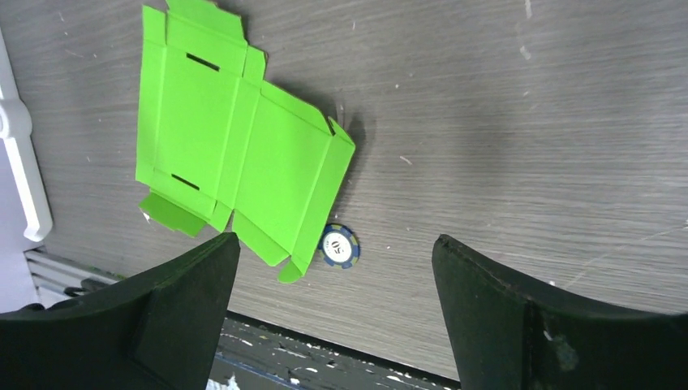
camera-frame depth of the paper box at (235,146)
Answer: about 12.5 in
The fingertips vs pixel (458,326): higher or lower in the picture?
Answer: higher
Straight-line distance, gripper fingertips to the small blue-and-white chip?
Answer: about 5.7 in
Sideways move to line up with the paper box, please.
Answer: left by 3.6 in
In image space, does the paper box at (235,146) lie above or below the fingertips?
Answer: above
